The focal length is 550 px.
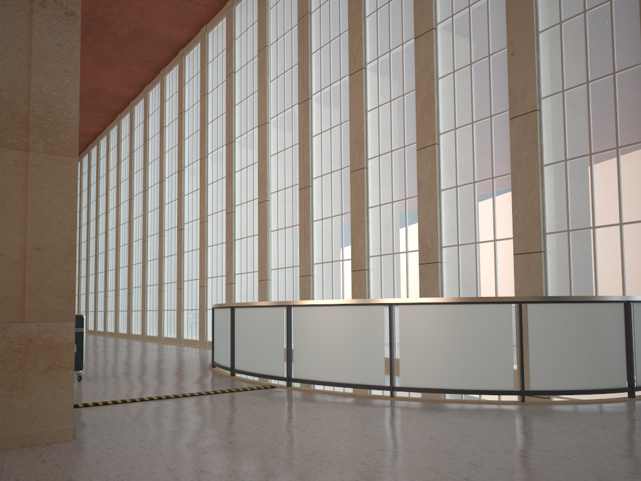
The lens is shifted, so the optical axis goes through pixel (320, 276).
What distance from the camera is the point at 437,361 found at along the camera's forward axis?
9.54m

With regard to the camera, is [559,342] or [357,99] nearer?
[559,342]

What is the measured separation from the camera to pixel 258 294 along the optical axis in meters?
24.8

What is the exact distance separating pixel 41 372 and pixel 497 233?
11553mm

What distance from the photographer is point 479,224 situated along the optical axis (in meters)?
15.1

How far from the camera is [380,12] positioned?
18749 mm

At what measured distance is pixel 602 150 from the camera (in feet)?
40.6

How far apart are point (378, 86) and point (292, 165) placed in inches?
224

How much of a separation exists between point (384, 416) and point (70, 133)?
5734 mm

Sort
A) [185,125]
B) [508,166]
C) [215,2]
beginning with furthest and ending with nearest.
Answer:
1. [185,125]
2. [215,2]
3. [508,166]

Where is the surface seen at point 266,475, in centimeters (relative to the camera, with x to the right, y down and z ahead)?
(-51, 189, 526)

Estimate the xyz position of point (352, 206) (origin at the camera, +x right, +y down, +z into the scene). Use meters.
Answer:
(1.13, -2.47, 19.44)

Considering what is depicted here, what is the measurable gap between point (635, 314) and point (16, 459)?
961 centimetres

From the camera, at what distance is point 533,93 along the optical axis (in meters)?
13.7

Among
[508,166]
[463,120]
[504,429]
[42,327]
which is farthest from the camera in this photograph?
[463,120]

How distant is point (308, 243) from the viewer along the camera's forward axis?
2160cm

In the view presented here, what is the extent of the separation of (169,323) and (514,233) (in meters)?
24.8

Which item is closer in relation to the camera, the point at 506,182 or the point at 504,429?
the point at 504,429

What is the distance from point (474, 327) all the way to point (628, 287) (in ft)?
15.5

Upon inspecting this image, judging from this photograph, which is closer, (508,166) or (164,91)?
(508,166)

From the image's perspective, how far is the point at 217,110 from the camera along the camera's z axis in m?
29.2

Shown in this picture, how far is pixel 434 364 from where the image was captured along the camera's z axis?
9.56 m

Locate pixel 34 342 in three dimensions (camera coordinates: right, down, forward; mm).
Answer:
(-3419, 790, 6628)
